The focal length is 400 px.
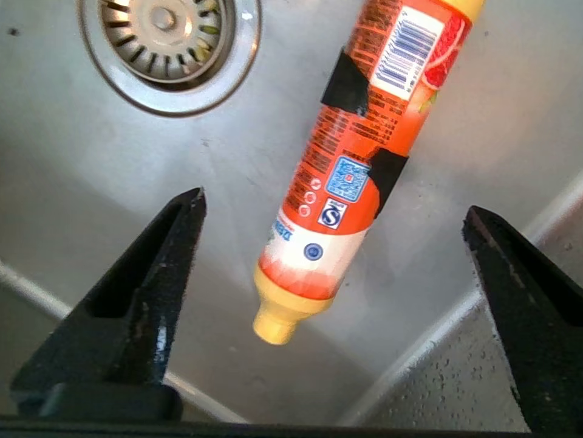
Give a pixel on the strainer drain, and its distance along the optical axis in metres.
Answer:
(169, 48), 0.245 metres

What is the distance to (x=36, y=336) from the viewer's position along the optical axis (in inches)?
11.19

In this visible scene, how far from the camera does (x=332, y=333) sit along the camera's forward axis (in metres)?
0.286

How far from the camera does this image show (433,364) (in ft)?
0.873

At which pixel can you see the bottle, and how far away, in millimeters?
(357, 152), 194 millimeters

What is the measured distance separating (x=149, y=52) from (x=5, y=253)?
0.189m

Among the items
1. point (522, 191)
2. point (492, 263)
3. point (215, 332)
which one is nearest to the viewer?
point (492, 263)

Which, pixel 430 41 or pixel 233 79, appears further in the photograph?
pixel 233 79

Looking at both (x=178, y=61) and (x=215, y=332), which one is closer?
(x=178, y=61)

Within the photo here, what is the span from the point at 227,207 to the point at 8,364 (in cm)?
17.9

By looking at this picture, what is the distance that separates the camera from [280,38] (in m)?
0.233

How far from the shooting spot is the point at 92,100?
0.854 ft

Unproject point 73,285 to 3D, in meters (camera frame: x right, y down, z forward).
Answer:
(-0.165, 0.050, 0.298)

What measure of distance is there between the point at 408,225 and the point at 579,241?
0.311 ft

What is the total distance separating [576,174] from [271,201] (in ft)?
0.606

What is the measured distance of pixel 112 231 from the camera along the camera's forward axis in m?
0.284

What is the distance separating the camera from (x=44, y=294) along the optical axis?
0.304 meters

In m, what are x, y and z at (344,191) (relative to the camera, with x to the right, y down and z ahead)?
(0.027, -0.014, 0.202)

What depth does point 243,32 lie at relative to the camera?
23.5cm
